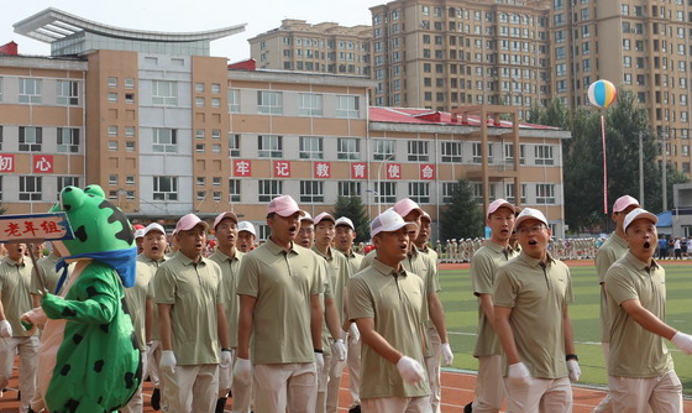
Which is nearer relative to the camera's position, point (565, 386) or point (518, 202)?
point (565, 386)

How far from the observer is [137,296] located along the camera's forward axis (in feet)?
34.6

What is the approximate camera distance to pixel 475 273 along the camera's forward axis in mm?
9434

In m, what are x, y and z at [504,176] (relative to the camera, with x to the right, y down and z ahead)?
(11.26, -2.13, 76.63)

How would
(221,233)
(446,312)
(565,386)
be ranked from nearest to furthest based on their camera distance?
(565,386)
(221,233)
(446,312)

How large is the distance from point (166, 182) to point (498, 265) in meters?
57.1

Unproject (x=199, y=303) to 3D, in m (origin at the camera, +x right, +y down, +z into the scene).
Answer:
(-1.26, 0.84, 9.05)

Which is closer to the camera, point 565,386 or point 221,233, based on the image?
point 565,386

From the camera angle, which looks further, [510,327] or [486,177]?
[486,177]

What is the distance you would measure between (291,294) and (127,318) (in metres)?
1.30

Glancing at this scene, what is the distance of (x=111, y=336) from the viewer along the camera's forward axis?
7.28 meters

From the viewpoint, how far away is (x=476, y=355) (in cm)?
933

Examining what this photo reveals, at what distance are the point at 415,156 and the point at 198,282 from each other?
2589 inches

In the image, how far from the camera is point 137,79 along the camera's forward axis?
6411 centimetres

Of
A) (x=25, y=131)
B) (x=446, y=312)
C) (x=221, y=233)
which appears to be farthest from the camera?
(x=25, y=131)

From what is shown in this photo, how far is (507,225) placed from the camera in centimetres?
952

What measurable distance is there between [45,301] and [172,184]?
59349mm

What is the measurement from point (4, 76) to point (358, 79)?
23716 millimetres

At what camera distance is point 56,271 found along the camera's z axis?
1084 centimetres

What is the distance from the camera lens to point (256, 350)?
8.03 metres

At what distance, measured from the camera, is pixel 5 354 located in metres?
12.2

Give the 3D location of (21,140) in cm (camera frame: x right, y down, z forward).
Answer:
(-1889, -388, 6067)

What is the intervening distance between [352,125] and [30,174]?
2202cm
